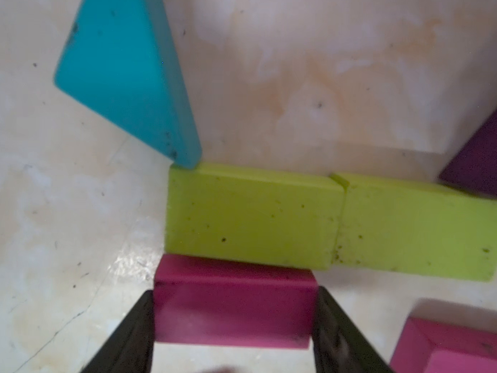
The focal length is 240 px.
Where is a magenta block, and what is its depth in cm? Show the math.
Location: (222, 303)
Edge pixels: (154, 297), (314, 312)
Span in the image = √((314 − 154)² + (312 − 297)²) = 161 px
Real span ≈ 5.9 cm
Distance from the camera = focal length × real span / span in the image = 240 × 5.9 / 161 = 8.8 cm
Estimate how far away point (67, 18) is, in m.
0.085
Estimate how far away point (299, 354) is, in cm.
11.2
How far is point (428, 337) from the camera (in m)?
0.098
